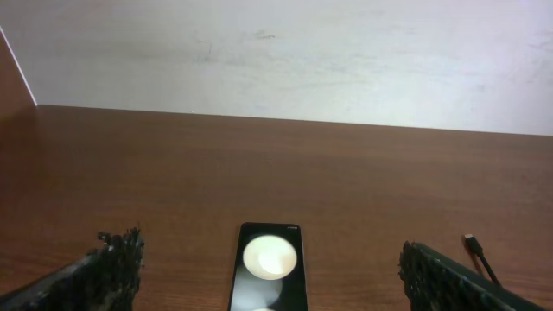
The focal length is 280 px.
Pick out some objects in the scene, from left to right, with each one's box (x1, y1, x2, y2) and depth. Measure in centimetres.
- black smartphone: [228, 223, 308, 311], 28.4 cm
- black USB cable: [465, 234, 501, 286], 33.0 cm

